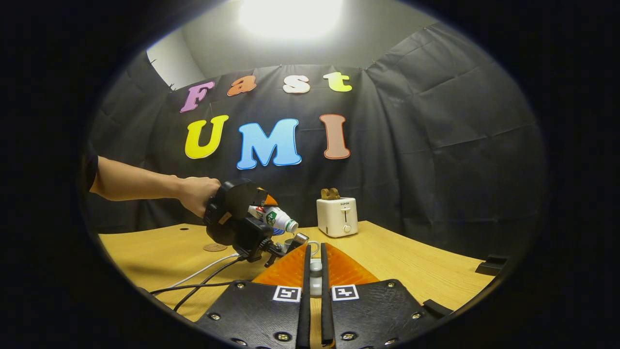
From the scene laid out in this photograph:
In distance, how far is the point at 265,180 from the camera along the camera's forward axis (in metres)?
0.793

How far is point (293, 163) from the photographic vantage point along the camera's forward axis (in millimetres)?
814

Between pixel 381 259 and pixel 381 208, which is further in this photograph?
pixel 381 208

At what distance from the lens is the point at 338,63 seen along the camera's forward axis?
1.015 metres

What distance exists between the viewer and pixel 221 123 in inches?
32.11

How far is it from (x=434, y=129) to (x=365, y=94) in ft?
1.974

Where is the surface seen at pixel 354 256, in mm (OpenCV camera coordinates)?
(116, 237, 352)

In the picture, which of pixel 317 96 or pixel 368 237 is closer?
pixel 368 237

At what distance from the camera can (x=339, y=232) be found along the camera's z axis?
0.531m

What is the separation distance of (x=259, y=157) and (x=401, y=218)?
815 millimetres

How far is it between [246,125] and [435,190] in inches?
42.09

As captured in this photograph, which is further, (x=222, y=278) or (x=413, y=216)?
(x=413, y=216)

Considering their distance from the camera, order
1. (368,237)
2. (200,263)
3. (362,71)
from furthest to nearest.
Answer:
(362,71) → (368,237) → (200,263)

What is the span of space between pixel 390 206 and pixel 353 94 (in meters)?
0.875

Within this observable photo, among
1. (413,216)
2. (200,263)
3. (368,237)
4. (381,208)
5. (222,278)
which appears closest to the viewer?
(222,278)

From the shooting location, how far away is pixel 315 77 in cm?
96.8

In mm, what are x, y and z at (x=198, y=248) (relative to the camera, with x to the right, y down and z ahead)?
(-405, 286, 387)

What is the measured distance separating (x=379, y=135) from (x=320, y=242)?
70.9cm

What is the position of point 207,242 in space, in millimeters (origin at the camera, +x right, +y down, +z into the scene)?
(-422, 295, 470)

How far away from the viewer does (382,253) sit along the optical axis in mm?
336

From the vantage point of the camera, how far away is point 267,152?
0.811 metres

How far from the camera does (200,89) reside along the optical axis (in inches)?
34.69

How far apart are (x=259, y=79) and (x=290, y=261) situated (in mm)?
1377
